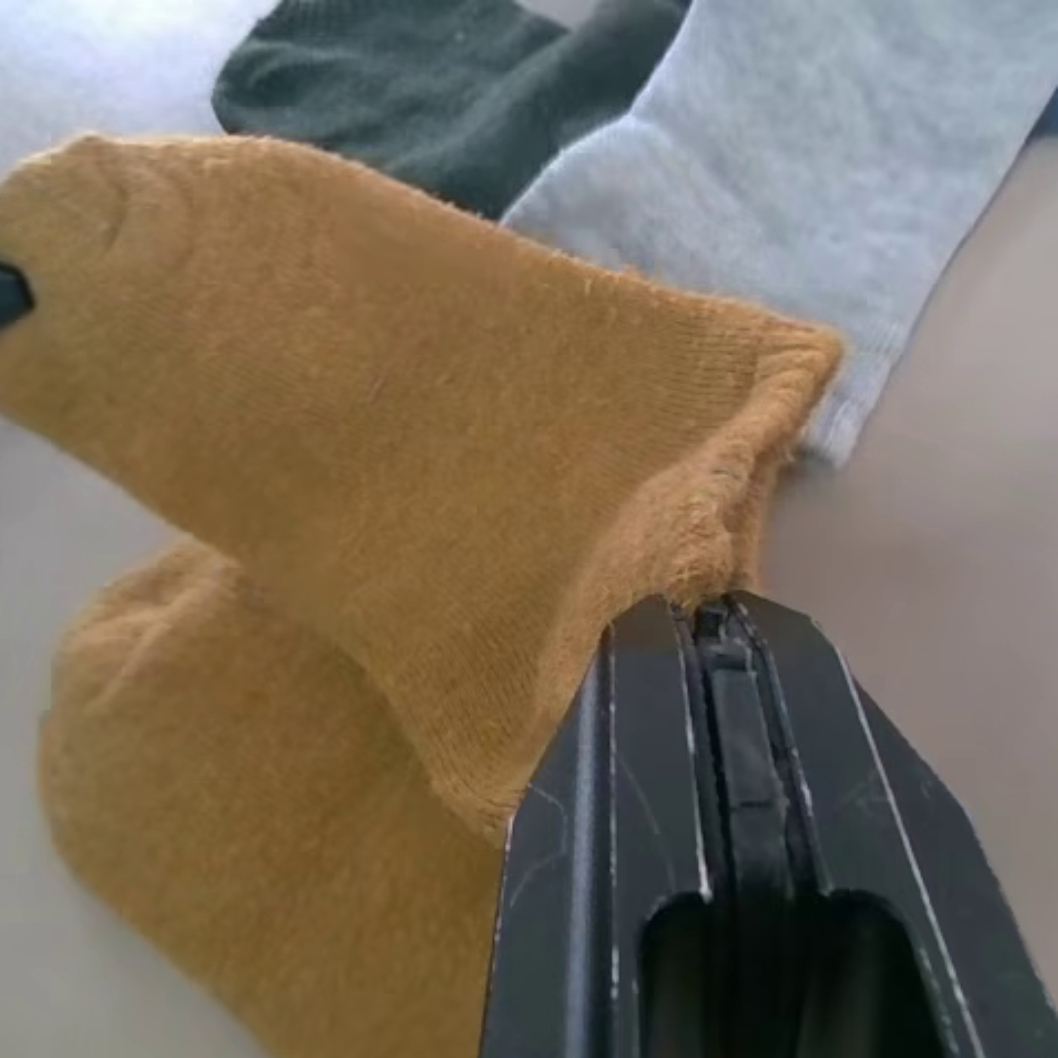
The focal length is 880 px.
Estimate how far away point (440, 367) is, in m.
0.14
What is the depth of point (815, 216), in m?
0.18
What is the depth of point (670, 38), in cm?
20.3
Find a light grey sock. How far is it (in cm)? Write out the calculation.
Location: (804, 165)
Edge pixels: (663, 63), (966, 233)
Size in the image = sqrt((966 - 663)^2 + (233 - 63)^2) = 347 px
True size: about 7.5 cm
Depth = focal length * true size / size in the image = 880 * 7.5 / 347 = 19.0 cm
